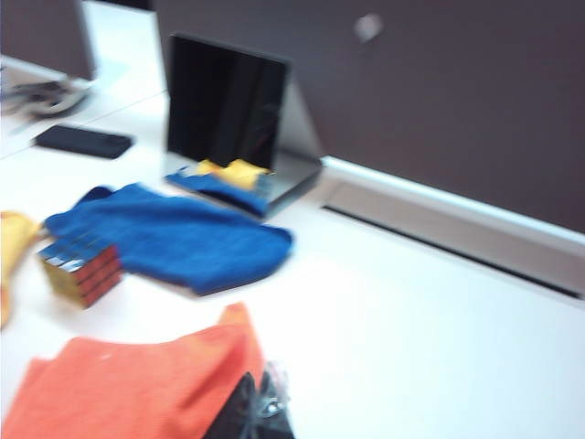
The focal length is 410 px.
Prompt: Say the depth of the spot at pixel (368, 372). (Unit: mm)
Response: Approximately 428 mm.

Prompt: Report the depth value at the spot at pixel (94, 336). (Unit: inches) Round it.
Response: Estimated at 17 in.

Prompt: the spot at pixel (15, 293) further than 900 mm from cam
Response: No.

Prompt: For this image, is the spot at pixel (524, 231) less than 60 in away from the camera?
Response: Yes.

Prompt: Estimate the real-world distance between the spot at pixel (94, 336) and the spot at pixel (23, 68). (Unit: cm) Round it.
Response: 94 cm

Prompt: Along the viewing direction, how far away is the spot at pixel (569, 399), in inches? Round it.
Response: Looks like 17 in.

